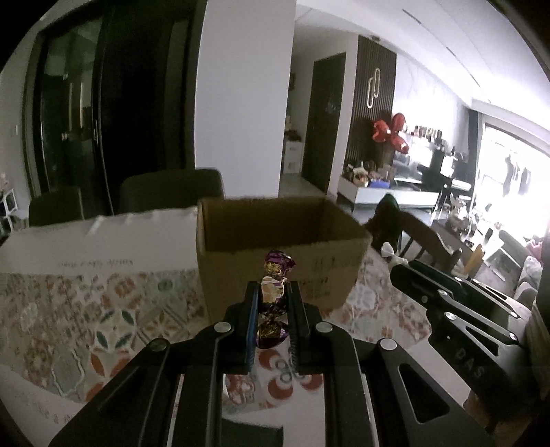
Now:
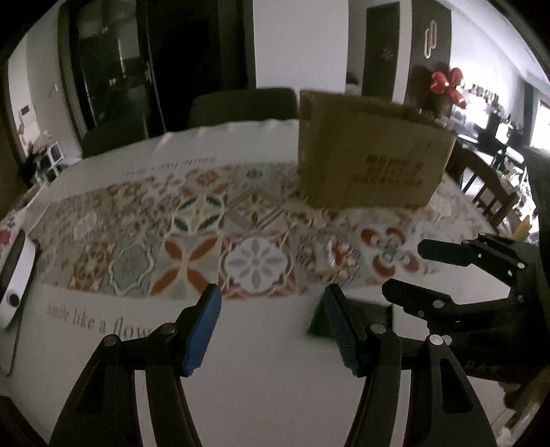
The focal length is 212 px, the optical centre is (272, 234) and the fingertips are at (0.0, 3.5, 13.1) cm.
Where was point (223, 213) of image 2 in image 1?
[135, 332]
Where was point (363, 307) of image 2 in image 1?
[252, 431]
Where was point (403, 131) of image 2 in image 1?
[300, 254]
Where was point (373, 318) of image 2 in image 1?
[262, 440]
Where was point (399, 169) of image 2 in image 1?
[300, 288]
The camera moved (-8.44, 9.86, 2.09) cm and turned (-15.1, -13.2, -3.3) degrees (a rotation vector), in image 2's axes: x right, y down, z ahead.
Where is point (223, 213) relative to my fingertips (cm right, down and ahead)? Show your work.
In image 1: (135, 332)
Lens distortion: too large to triangulate
Depth by eye ≈ 31.2 cm
Right of the camera = (x - centre x) × depth / focal length = (223 - 272) × 31.2 / 212 = -7.2 cm
Down from the camera = (y - centre y) × depth / focal length = (213 - 234) × 31.2 / 212 = -3.1 cm
Offset = (right, down, depth) - fingertips = (-7.2, -3.1, 31.2) - (0.0, 3.5, 13.1) = (-7.2, -6.6, 18.1) cm
Between the fingers? no
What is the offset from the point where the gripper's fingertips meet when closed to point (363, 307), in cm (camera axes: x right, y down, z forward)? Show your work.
In image 1: (252, 431)
Lens distortion: too large to triangulate
Depth by eye ≈ 19.5 cm
Right of the camera ≈ 9.4 cm
Down from the camera ≈ 7.6 cm
Offset = (right, down, depth) - fingertips = (9.4, 7.6, 19.5) - (0.0, 3.5, 13.1) = (9.4, 4.1, 6.4) cm
Between the fingers? no
